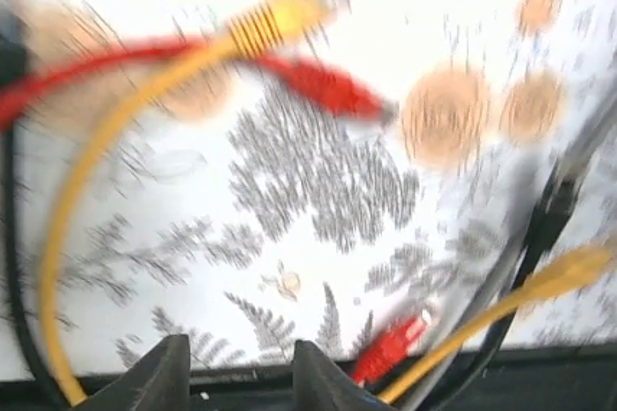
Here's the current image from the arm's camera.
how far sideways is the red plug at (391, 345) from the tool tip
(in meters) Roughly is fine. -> right: 0.07m
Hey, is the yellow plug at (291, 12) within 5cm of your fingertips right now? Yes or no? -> no
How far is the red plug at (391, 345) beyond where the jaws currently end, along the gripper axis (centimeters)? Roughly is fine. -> 6cm
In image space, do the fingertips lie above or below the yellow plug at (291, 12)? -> below
